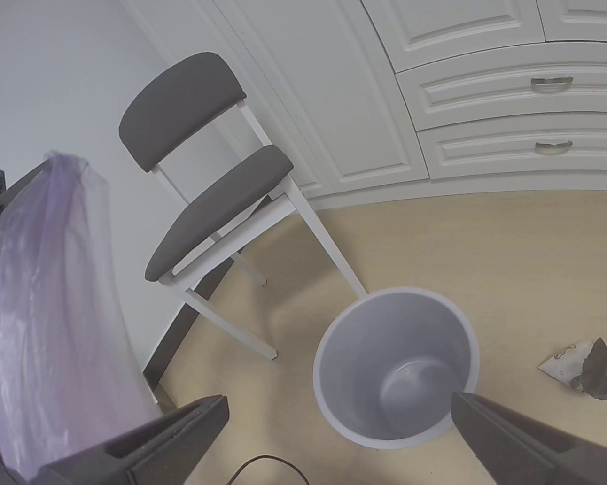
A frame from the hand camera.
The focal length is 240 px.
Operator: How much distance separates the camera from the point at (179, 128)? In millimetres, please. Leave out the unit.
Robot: 662
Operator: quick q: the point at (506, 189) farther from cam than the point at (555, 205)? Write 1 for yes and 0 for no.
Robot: 1
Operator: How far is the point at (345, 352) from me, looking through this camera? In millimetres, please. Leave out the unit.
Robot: 377
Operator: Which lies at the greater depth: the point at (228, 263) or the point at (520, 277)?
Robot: point at (228, 263)
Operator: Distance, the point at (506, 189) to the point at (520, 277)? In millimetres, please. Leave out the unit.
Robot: 359
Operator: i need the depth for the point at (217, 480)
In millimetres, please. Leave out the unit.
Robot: 473
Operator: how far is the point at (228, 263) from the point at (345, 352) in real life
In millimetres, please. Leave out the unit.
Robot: 1060
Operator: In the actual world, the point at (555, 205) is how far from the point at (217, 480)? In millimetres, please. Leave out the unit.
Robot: 1261
